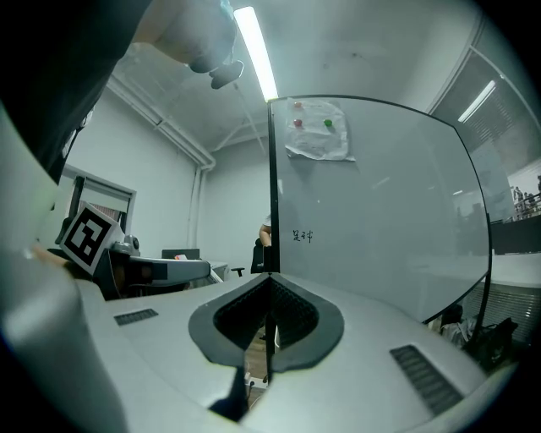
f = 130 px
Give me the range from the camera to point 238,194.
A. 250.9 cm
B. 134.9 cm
A

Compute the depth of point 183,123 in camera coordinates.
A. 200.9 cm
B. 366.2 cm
A

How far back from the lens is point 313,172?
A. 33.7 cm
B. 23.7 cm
A

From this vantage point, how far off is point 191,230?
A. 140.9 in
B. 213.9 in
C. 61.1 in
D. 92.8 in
D

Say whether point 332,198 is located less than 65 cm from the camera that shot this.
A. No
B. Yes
B

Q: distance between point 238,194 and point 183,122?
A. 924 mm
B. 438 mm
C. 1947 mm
C

